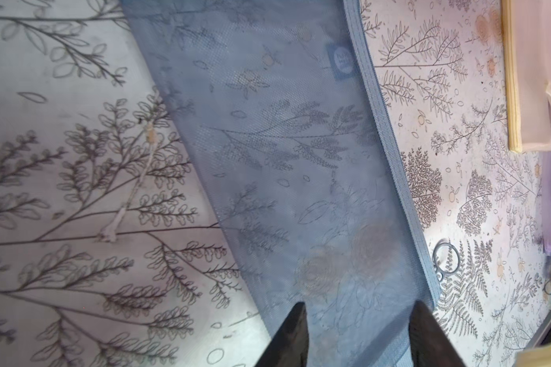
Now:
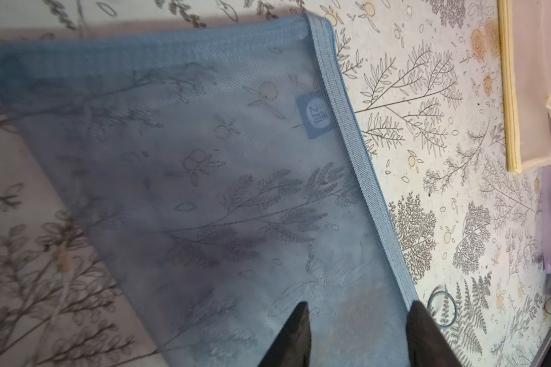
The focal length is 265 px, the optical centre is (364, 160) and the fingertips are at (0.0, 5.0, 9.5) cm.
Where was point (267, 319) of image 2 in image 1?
[297, 225]
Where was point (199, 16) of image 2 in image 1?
out of view
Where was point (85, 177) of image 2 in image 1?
[168, 73]
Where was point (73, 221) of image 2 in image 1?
[159, 105]
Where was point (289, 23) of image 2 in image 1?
out of view
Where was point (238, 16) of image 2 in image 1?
out of view
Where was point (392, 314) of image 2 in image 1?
[401, 252]
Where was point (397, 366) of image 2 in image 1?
[404, 299]
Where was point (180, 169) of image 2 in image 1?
[235, 82]
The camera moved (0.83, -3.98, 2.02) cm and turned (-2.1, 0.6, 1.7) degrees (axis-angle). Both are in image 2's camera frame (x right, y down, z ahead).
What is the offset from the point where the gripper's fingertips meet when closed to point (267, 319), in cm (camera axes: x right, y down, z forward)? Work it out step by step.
Same point in image 1: (297, 225)
Lens distortion: small
Without the rotation = (297, 225) rotated by (2.1, -0.6, -1.7) degrees = (296, 217)
Parallax in y = 217 - 319 = -102 px
Pixels from centre = 217 - 160 = 57 px
Depth = (focal length · move down - pixels from centre · move ahead) / parallax = (265 · (-3.98) - 57 · 2.02) / (-102) = (-1054.7 - 115.14) / (-102) = -1169.84 / (-102) = 11.5 cm
Right of the camera ≈ -4.1 cm
Down from the camera ≈ 6.5 cm
Offset = (right, down, depth) - fingertips = (-4.1, 6.5, 11.5) - (0.0, 5.0, 9.5) = (-4.1, 1.5, 2.0) cm
If I closed now, would that point be between the fingertips? no
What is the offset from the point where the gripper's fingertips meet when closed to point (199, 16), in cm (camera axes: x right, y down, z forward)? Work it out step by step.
Same point in image 1: out of view, so can't triangulate
Estimated depth ≈ 10.8 cm
Right of the camera ≈ -6.7 cm
Down from the camera ≈ -5.5 cm
Offset = (right, down, depth) - fingertips = (-6.7, -5.5, 10.8) - (0.0, 5.0, 9.5) = (-6.7, -10.5, 1.3) cm
If I closed now, would that point be between the fingertips? no
